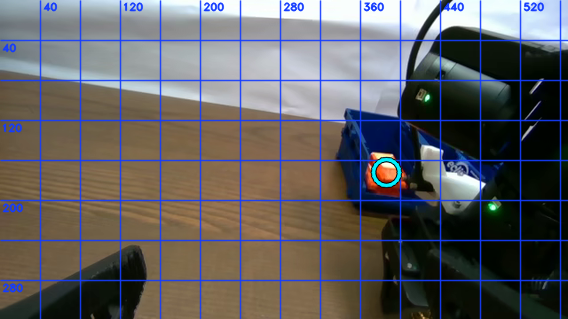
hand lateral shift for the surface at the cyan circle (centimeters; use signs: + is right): 13.0
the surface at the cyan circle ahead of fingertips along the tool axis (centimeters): 28.3
